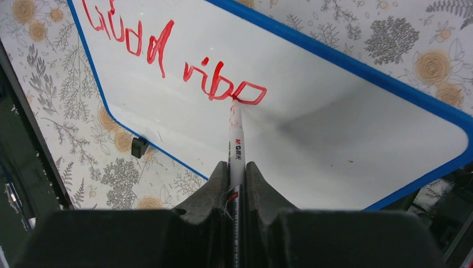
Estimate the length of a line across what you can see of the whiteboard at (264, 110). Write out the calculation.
Real span ~ 29.7 cm
Endpoints: (75, 20), (421, 186)
Span in the image = sqrt((421 - 75)**2 + (186 - 20)**2) = 384 px
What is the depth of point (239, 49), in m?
0.15
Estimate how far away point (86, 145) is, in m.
0.35
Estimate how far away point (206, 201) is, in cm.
8.4
